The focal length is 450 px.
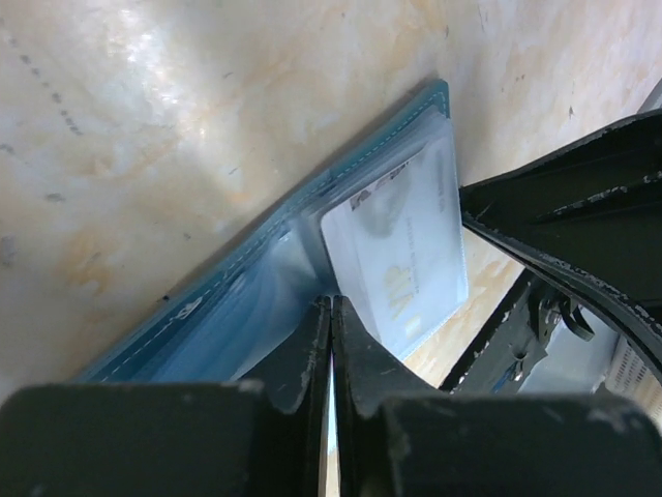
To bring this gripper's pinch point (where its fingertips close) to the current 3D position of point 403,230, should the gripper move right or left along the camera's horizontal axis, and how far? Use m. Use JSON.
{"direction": "right", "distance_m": 0.025}

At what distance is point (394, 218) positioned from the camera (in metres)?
0.15

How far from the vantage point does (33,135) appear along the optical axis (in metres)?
0.08

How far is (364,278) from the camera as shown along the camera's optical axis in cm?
15.0

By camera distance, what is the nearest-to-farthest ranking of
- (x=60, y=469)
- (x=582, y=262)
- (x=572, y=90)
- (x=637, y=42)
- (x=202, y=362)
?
(x=60, y=469)
(x=202, y=362)
(x=582, y=262)
(x=572, y=90)
(x=637, y=42)

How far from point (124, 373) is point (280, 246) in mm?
52

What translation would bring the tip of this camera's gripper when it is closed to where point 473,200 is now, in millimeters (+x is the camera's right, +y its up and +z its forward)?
(58, 39, 31)

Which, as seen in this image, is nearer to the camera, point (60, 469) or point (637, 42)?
point (60, 469)

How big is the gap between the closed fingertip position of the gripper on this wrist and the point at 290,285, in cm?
1.9

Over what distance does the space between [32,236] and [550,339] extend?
0.41m

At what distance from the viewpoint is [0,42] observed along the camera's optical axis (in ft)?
0.24

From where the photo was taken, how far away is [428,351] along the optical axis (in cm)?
23.6

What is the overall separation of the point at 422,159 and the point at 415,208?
0.056 ft

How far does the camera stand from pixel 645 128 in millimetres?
143

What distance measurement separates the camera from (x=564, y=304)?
1.125ft

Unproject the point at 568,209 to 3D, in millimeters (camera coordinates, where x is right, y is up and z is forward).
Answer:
(82, 13, 154)

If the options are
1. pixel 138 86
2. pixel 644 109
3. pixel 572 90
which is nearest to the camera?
pixel 138 86

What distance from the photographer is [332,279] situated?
0.469 ft

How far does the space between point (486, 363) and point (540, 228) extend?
171 mm

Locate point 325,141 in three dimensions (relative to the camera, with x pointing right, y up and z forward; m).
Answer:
(-0.002, 0.031, 0.131)

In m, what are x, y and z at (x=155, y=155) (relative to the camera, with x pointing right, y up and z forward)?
(-0.038, 0.020, 0.097)

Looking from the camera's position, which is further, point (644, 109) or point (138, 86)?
point (644, 109)

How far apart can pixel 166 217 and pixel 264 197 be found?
1.11 inches

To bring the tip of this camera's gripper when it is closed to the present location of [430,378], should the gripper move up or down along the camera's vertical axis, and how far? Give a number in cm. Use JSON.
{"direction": "down", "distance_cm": 5.4}

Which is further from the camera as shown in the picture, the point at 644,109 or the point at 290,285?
the point at 644,109

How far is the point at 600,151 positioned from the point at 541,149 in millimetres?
99

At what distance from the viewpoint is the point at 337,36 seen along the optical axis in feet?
0.40
